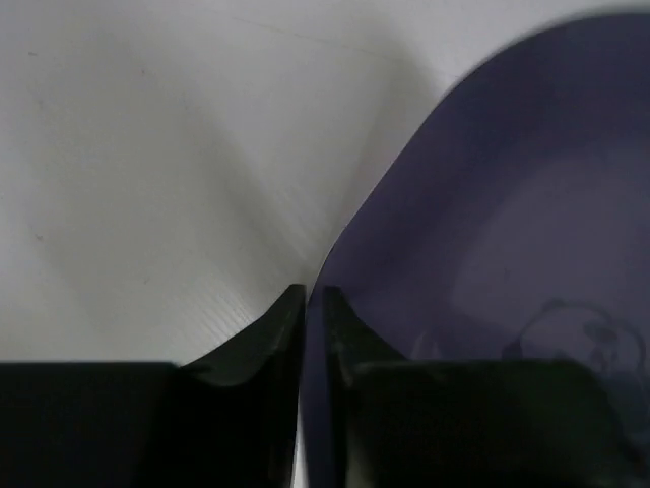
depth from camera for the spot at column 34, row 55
12.7 cm
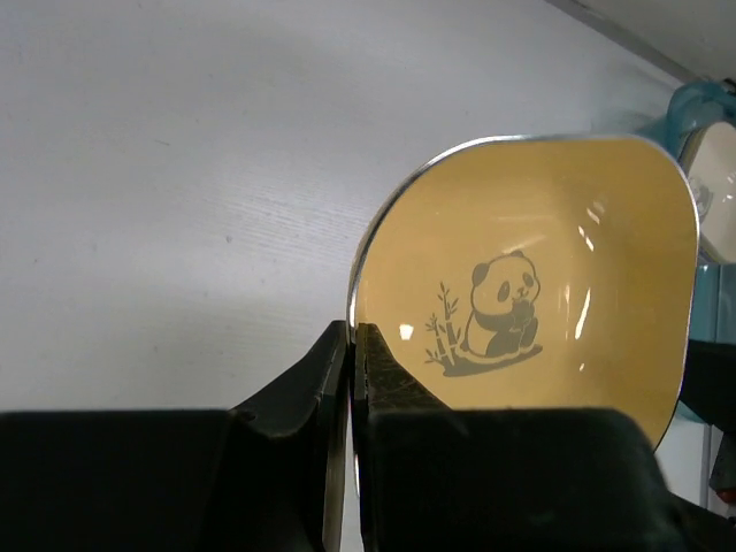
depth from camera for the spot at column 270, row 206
35.1 cm
